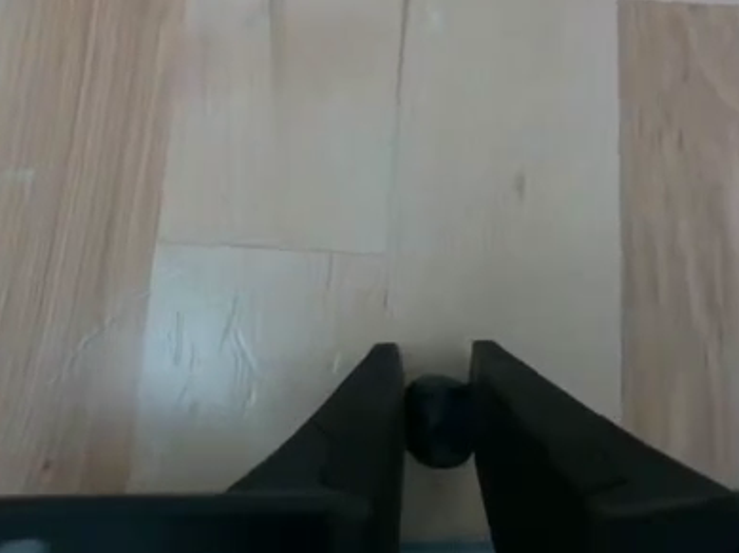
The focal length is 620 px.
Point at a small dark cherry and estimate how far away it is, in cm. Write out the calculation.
Pixel: (432, 415)
Edge pixels: (440, 375), (440, 468)
Size in the image = 468 − 375 = 93 px
True size ≈ 1.5 cm
Depth = focal length × true size / size in the image = 620 × 1.5 / 93 = 10.0 cm
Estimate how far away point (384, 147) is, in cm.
11.3
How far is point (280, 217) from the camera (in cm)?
11.1
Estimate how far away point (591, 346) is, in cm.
10.9
